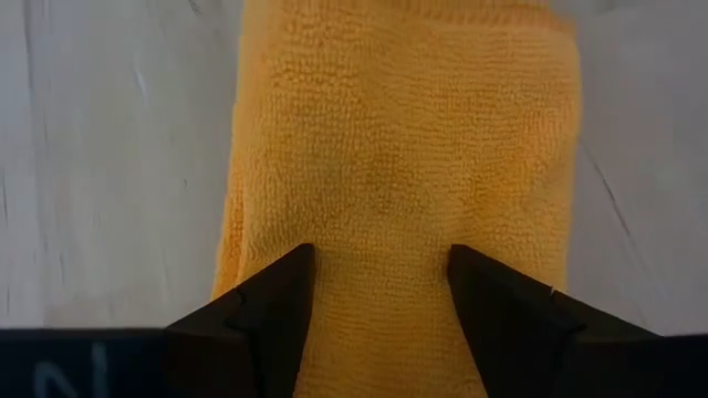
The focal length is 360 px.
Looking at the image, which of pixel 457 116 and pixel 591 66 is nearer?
pixel 457 116

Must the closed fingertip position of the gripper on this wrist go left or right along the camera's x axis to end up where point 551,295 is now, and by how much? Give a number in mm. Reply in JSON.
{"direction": "right", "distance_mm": 29}

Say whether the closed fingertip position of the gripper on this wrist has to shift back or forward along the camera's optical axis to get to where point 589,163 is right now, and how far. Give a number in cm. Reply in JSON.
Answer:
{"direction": "forward", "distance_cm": 2.3}

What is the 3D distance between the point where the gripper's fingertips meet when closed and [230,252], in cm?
5.0

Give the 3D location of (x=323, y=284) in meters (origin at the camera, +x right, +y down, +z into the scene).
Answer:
(-0.010, 0.024, 0.106)

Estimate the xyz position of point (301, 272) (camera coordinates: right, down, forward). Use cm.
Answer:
(-1.3, 1.7, 8.6)

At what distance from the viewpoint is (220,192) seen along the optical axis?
0.14 m

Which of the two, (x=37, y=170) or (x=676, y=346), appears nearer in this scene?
(x=676, y=346)

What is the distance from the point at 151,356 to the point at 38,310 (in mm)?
147

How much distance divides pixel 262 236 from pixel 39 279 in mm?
103

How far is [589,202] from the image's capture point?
0.13 m

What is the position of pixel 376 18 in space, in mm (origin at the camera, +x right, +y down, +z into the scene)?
(6, -56, 108)

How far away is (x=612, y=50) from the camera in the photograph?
0.14 metres

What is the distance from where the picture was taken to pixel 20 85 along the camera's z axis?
0.517 ft

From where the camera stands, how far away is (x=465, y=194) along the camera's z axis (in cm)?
10.9

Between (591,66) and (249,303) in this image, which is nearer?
(249,303)

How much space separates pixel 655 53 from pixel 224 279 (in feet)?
0.59

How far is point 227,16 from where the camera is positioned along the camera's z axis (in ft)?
0.52

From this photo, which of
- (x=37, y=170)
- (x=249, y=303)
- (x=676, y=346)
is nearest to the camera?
(x=676, y=346)

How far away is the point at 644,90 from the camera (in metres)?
0.14

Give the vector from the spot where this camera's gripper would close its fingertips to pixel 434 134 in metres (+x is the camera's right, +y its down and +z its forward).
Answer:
(0.013, -0.040, 0.000)

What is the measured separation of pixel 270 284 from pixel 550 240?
0.08 m

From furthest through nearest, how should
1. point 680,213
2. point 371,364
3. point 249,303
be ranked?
1. point 680,213
2. point 371,364
3. point 249,303

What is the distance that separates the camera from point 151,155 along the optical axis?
0.479 feet

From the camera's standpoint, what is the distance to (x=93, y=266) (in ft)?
0.45

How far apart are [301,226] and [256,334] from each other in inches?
1.98

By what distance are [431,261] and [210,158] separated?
0.10 metres
